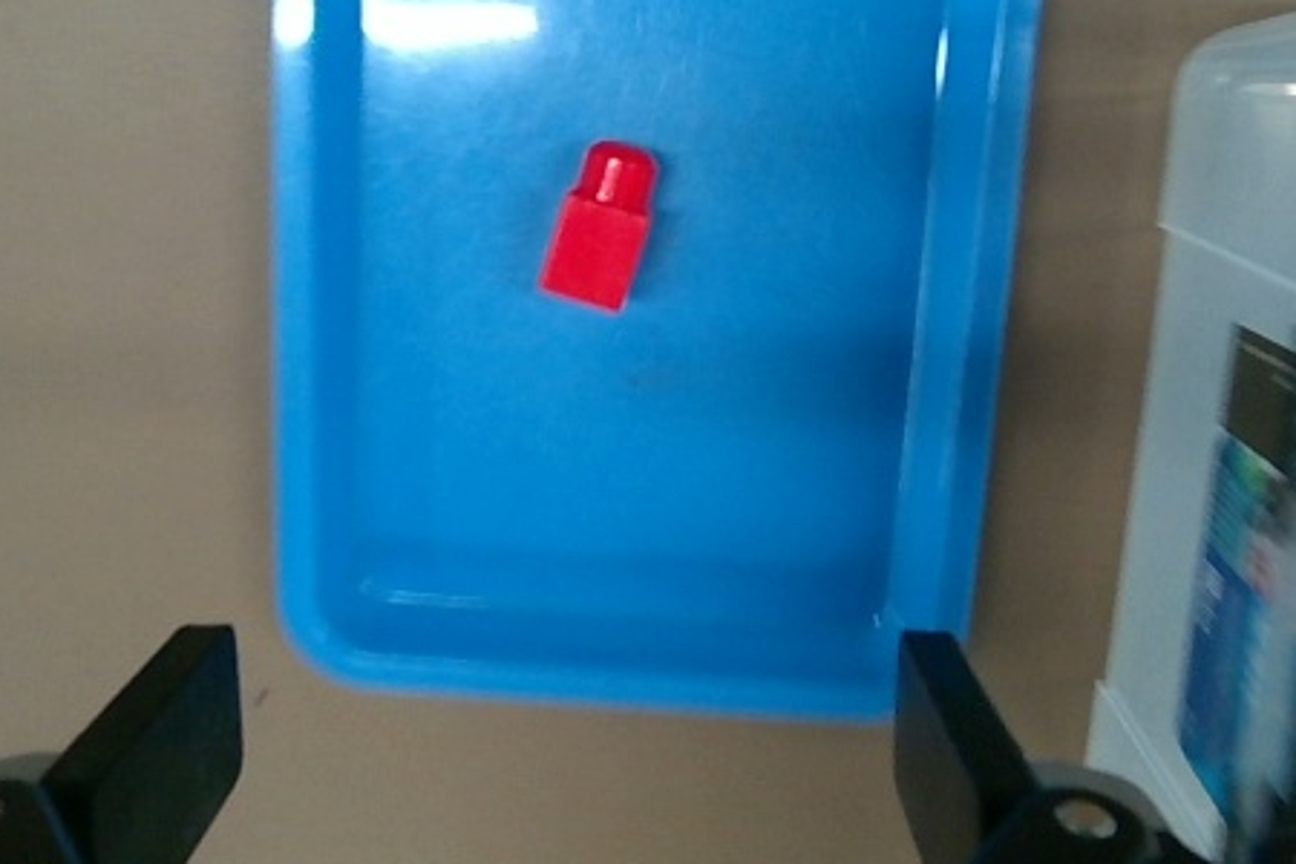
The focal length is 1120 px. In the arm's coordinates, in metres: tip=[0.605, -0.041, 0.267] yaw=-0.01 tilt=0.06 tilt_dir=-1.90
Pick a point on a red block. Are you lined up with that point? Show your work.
Red block: pixel (600, 240)
Going straight down, the gripper lands at: (623, 337)
Error right in the picture ≈ -0.006 m
Error up in the picture ≈ 0.041 m
Picture right, in the arm's axes = (cos(yaw), sin(yaw)) = (cos(-0.01), sin(-0.01)) = (1.000, -0.010)
Picture up, in the arm's axes = (-sin(yaw), cos(yaw)) = (0.010, 1.000)
Move = error right × picture right + error up × picture up = -0.006 × (1.000, -0.010) + 0.041 × (0.010, 1.000) = (-0.006, 0.041) m
Goal = tip + move = (0.605, -0.041) + (-0.006, 0.041) = (0.599, 0.000) m
Length of the move = √((-0.006)² + 0.041²) = 0.041 m
Lined up (within 0.02 m)? 0.041 ≥ 0.02, so no
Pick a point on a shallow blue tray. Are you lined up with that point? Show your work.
Shallow blue tray: pixel (695, 499)
Going straight down, the gripper lands at: (623, 337)
Error right in the picture ≈ 0.027 m
Error up in the picture ≈ -0.067 m
Picture right, in the arm's axes = (cos(yaw), sin(yaw)) = (cos(-0.01), sin(-0.01)) = (1.000, -0.010)
Picture up, in the arm's axes = (-sin(yaw), cos(yaw)) = (0.010, 1.000)
Move = error right × picture right + error up × picture up = 0.027 × (1.000, -0.010) + (-0.067) × (0.010, 1.000) = (0.026, -0.067) m
Goal = tip + move = (0.605, -0.041) + (0.026, -0.067) = (0.631, -0.108) m
Length of the move = √(0.026² + (-0.067)²) = 0.072 m
Lined up (within 0.02 m)? 0.072 ≥ 0.02, so no
